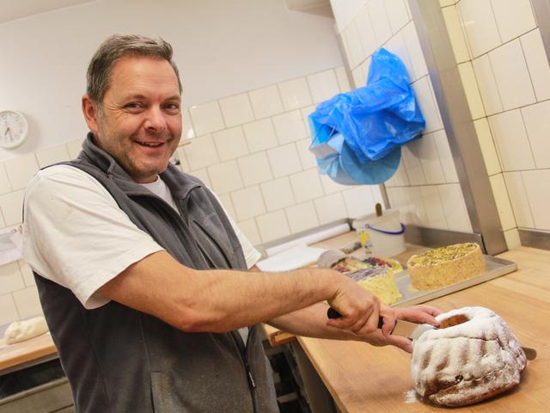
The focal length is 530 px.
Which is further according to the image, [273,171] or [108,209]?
[273,171]

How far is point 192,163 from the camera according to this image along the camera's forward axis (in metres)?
3.61

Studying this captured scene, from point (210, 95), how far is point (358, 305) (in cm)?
277

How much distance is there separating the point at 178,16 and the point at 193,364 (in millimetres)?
2989

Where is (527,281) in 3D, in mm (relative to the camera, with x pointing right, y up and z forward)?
(745, -222, 1571)

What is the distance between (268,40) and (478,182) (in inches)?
85.4

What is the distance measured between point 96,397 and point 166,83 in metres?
0.72

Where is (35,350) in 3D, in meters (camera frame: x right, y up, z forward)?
(-1.18, -0.71, 2.63)

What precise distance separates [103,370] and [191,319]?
10.9 inches

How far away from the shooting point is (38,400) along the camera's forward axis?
109 inches

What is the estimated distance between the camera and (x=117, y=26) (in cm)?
357

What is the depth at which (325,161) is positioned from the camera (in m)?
2.41

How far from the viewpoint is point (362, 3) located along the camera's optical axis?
8.09 feet

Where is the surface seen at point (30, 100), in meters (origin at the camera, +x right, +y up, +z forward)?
(-1.62, 0.70, 3.52)

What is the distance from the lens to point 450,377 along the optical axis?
1.00 meters

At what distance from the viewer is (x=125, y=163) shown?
1.26 m

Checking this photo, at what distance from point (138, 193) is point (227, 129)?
253 centimetres

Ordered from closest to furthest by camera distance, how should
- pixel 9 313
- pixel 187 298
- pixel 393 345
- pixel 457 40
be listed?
pixel 187 298 < pixel 393 345 < pixel 457 40 < pixel 9 313

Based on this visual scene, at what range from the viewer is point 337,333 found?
134 centimetres

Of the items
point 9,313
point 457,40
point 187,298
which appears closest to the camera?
point 187,298

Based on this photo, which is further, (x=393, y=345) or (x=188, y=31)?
(x=188, y=31)

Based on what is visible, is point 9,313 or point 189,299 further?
point 9,313

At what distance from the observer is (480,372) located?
38.8 inches
